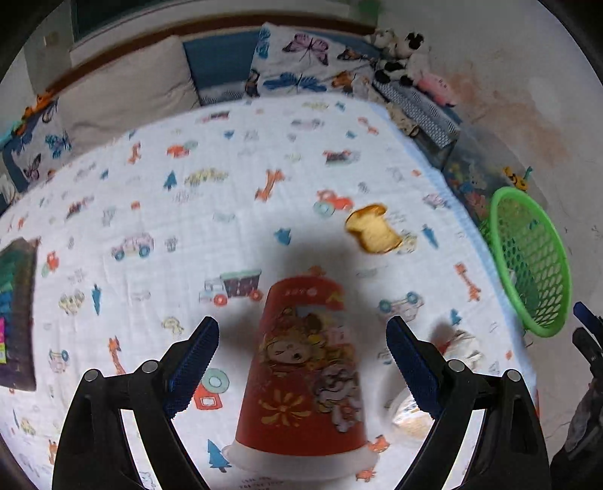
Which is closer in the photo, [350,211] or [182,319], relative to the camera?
[182,319]

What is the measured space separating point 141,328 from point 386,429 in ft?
0.743

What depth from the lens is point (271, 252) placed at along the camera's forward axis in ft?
0.682

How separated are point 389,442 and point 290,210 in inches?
9.44

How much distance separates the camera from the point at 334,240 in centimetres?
22.1

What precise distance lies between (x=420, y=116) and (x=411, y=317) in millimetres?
1003

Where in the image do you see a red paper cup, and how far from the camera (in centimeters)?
[305,377], 9.2 centimeters

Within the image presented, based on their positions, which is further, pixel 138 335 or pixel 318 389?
pixel 138 335

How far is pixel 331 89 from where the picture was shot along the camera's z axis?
0.799 metres

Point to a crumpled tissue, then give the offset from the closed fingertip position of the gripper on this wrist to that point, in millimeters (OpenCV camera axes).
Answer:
[462, 347], offset (125, 36, 7)

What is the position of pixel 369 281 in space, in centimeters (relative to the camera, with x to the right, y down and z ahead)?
(6.3, 2.3, 20.6)

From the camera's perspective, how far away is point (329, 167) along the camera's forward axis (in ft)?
0.883

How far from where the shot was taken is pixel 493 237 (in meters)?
0.235

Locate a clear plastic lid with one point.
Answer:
(409, 415)

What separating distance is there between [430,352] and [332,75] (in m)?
1.095

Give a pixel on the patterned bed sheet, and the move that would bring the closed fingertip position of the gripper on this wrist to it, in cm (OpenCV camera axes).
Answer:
[226,234], offset (-7.0, -5.6, 8.0)

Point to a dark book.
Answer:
(15, 313)

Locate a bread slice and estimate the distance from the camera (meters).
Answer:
(373, 228), 0.214 meters

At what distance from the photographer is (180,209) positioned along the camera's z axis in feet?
0.713

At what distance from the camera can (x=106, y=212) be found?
0.205m

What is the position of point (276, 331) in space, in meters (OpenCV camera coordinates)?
(-0.013, 0.039, 0.117)

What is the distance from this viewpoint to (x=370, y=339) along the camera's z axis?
0.182 meters

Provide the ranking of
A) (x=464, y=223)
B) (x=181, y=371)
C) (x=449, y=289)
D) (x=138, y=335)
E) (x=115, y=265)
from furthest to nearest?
(x=464, y=223)
(x=449, y=289)
(x=115, y=265)
(x=138, y=335)
(x=181, y=371)
